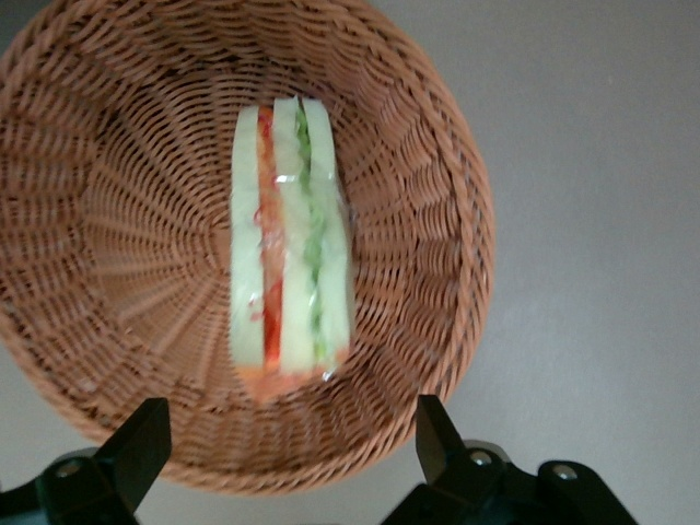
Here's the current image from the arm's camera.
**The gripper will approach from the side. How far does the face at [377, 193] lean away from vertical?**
approx. 82 deg

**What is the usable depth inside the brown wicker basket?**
approx. 4.5 cm

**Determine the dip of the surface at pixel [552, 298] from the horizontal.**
approx. 0 deg

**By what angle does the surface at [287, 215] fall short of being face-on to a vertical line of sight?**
approx. 31 deg

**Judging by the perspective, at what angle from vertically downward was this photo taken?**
approx. 12 deg

